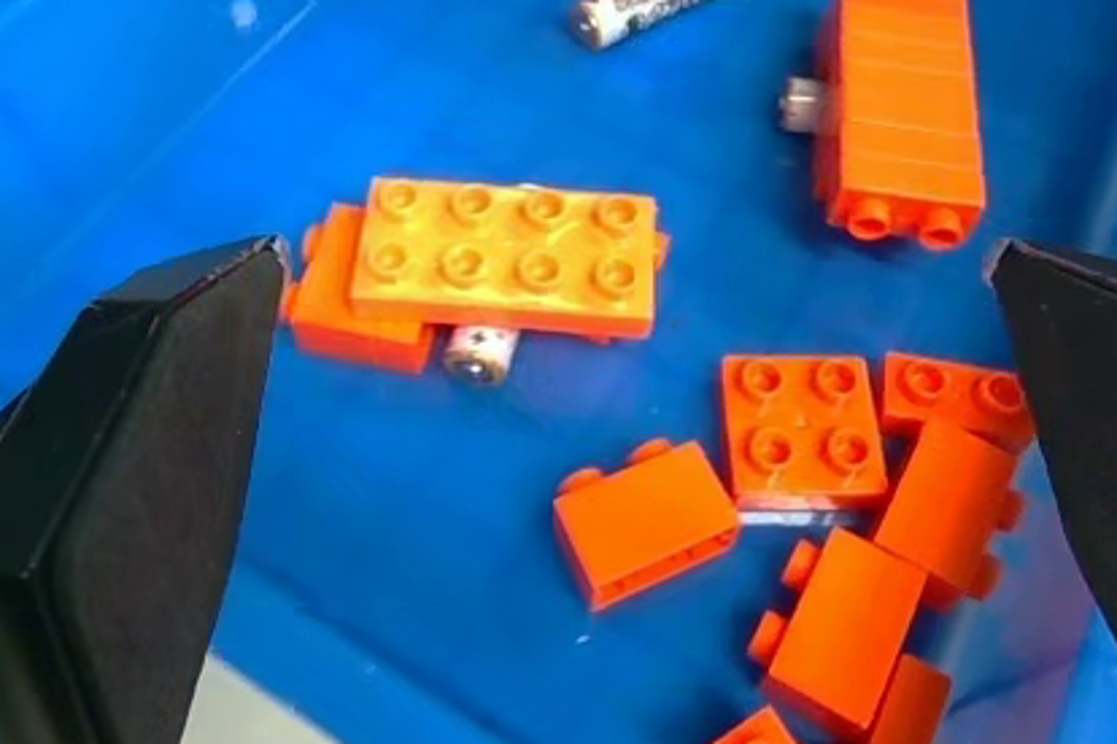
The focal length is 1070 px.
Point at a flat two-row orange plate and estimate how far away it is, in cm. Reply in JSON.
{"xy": [500, 254], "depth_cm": 21.3}
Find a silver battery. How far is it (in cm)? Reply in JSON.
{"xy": [656, 4], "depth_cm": 27.3}
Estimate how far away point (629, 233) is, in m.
0.215
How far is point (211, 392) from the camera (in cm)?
8.3
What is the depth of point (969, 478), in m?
0.197
